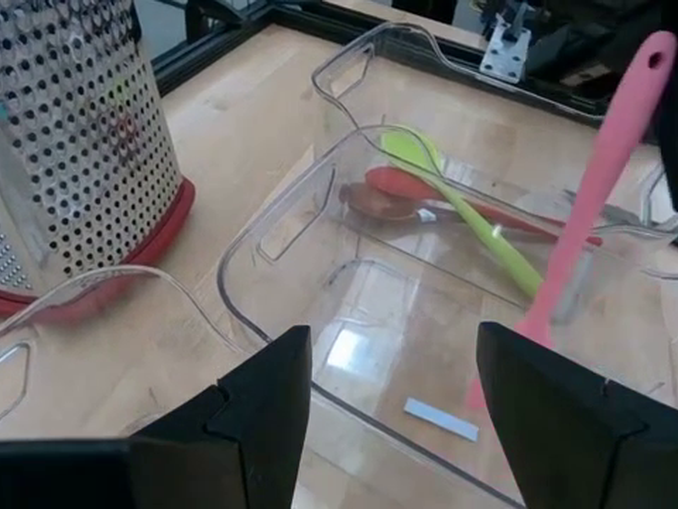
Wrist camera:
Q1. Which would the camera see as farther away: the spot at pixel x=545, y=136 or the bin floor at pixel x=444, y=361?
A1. The spot at pixel x=545, y=136, I'd say.

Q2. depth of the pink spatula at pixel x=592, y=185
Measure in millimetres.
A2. I'd estimate 191 mm.

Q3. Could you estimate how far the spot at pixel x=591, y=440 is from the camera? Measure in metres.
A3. Maybe 0.062 m.

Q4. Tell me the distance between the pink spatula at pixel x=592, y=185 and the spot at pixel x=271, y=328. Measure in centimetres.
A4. roughly 20.1 cm

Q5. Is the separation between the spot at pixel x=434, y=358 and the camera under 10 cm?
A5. No.

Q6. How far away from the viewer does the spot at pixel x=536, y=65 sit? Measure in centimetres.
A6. Depth: 23.4 cm.

